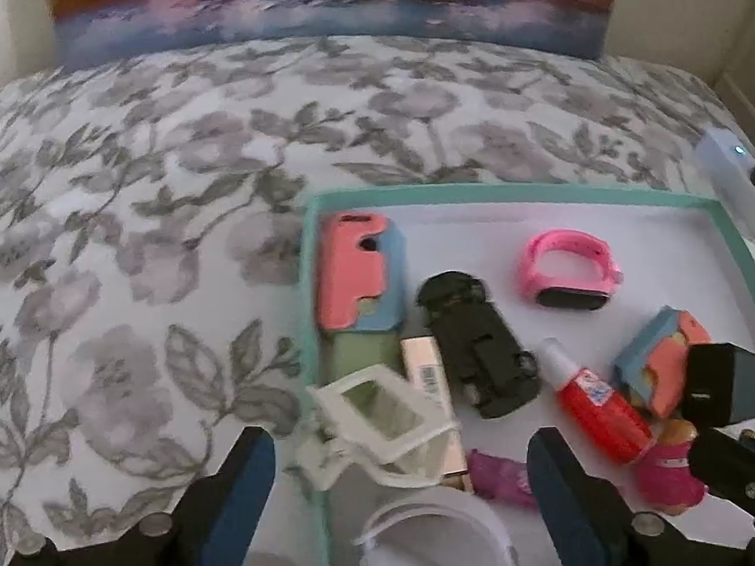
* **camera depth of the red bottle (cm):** 19.8
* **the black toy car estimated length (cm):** 7.5
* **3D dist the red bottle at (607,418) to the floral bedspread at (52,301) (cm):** 32.6
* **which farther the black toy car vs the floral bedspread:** floral bedspread
